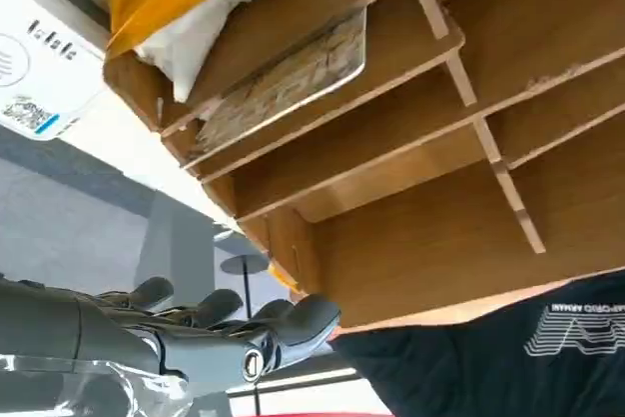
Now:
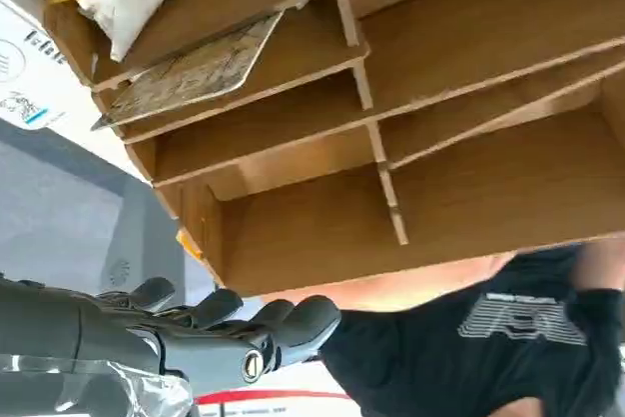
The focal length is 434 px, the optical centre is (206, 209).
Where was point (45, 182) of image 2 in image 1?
[71, 207]
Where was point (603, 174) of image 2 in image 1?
out of view
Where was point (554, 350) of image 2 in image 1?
out of view
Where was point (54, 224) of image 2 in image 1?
[82, 249]
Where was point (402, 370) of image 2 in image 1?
[463, 393]
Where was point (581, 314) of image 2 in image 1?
out of view
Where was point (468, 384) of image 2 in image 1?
[541, 408]
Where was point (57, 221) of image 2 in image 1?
[85, 246]
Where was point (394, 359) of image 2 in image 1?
[453, 381]
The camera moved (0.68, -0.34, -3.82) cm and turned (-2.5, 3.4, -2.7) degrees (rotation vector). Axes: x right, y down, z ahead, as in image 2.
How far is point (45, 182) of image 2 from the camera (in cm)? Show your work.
Match in image 1: (71, 207)
Lens distortion: small
Corrected for the turn = (71, 207) rotated by (2.5, -3.4, 2.7) degrees = (43, 181)
Disparity in x = 43 − 45 = -2 px, too small to triangulate
Estimated depth ≈ 194.2 cm
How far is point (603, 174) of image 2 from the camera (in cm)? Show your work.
Match in image 1: out of view, so can't triangulate
Estimated depth ≈ 19.4 cm
